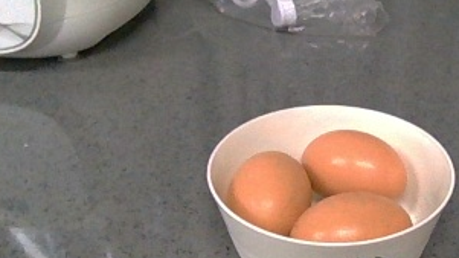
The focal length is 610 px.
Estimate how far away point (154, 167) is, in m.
0.376
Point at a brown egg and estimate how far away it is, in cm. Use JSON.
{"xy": [345, 217], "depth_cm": 26.5}
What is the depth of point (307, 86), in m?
0.475
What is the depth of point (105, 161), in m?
0.383
